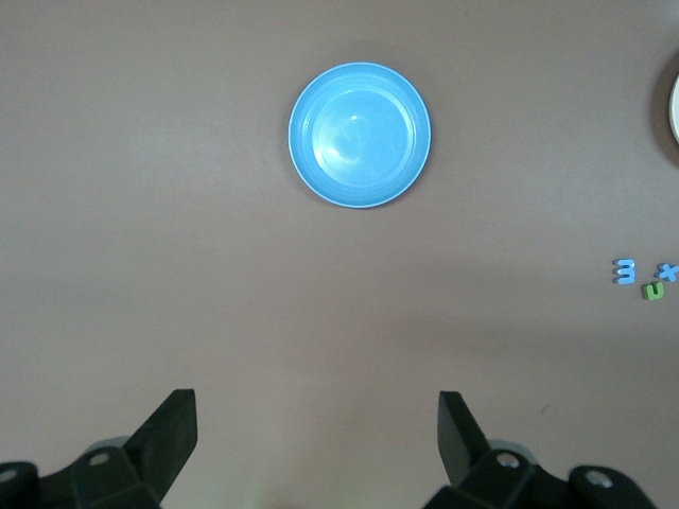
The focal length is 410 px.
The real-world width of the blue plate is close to 202 millimeters.
